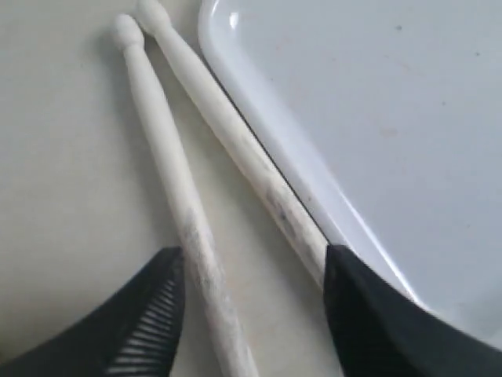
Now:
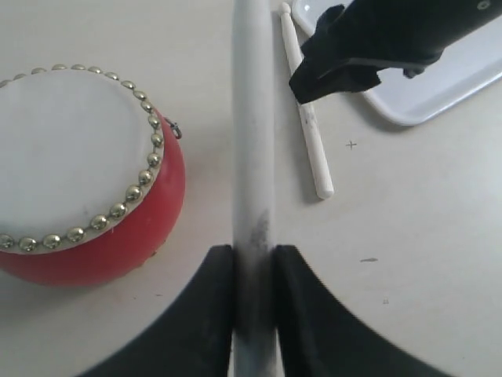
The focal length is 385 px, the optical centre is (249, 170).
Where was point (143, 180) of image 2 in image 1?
out of view
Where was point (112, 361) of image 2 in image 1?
on the gripper
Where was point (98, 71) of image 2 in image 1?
out of view
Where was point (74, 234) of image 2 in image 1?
out of view
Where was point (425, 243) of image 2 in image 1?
out of view
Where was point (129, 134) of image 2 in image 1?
out of view
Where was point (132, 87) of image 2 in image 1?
out of view
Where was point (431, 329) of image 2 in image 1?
out of view
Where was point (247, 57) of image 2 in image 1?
moved
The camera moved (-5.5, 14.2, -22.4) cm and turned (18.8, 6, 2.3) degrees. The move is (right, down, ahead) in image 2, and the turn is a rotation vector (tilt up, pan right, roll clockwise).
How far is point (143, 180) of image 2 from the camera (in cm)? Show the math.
In image 1: out of view, so can't triangulate
Depth ≈ 21.9 cm
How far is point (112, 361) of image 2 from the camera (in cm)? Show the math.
In image 1: it moves with the camera, so can't triangulate
Depth ≈ 6.2 cm
